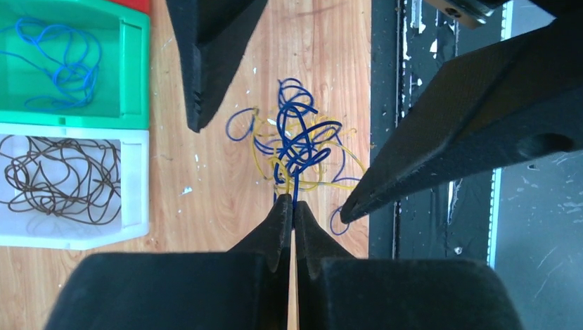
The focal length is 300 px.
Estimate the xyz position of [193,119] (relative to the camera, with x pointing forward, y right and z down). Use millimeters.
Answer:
(117, -37, -17)

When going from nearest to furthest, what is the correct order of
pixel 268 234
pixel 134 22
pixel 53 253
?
pixel 268 234
pixel 134 22
pixel 53 253

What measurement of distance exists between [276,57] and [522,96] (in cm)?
31.9

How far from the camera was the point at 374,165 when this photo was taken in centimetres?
12.1

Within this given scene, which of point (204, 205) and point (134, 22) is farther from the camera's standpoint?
point (204, 205)

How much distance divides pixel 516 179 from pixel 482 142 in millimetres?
387

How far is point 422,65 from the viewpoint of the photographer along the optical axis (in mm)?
361

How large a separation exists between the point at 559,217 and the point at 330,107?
33.1 centimetres

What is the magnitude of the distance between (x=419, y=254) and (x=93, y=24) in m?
0.468

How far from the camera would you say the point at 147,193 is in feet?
1.134

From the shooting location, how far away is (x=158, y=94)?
35.9cm

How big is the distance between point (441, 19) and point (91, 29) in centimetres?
40.5

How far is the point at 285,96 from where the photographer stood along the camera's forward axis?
0.362 metres

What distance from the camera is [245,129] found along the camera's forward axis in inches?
14.41

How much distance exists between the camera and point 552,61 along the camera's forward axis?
0.205ft

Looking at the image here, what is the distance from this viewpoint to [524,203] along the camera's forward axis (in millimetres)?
382

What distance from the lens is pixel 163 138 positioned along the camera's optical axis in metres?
0.365

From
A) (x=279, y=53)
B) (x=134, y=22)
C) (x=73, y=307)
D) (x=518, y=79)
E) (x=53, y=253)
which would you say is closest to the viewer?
(x=73, y=307)

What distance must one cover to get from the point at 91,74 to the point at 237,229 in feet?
0.816

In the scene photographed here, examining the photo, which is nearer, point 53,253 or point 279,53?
point 279,53

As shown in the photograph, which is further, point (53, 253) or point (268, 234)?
point (53, 253)

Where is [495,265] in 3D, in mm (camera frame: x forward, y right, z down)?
(392, 269, 133)

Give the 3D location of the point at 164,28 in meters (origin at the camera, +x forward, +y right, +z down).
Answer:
(0.349, -0.146, -0.157)
